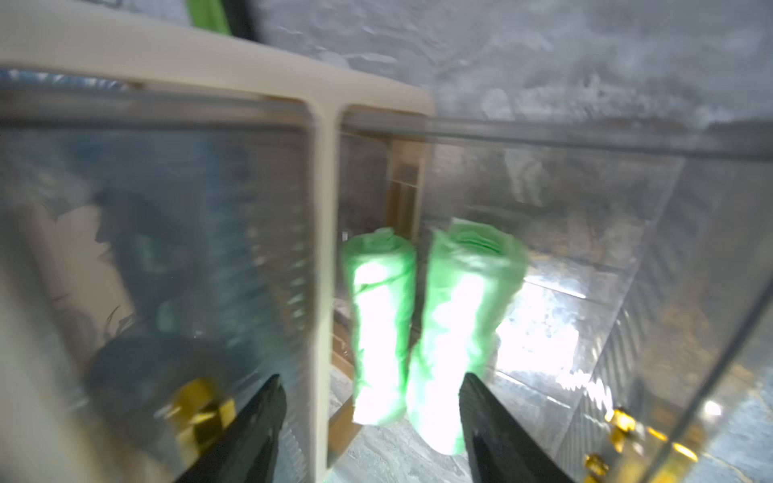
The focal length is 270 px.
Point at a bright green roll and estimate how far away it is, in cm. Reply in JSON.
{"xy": [377, 255], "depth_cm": 13.0}
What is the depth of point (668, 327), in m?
0.108
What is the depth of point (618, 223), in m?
0.109
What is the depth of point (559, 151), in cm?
11.5
